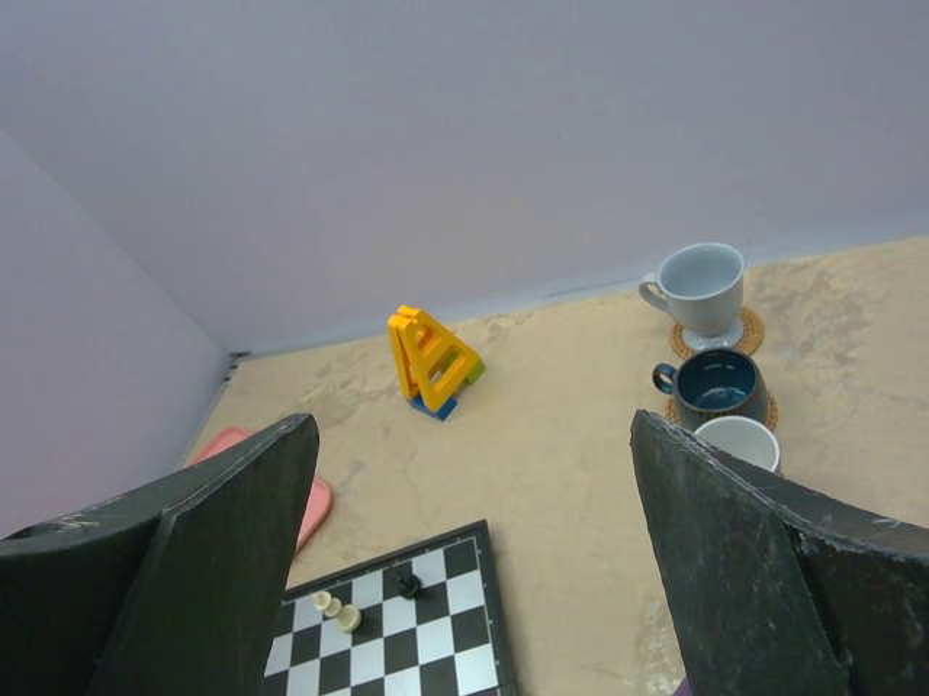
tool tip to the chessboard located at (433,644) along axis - 5 centimeters
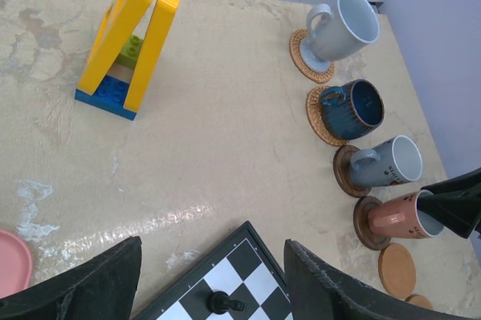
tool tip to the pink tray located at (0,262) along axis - 5 centimeters
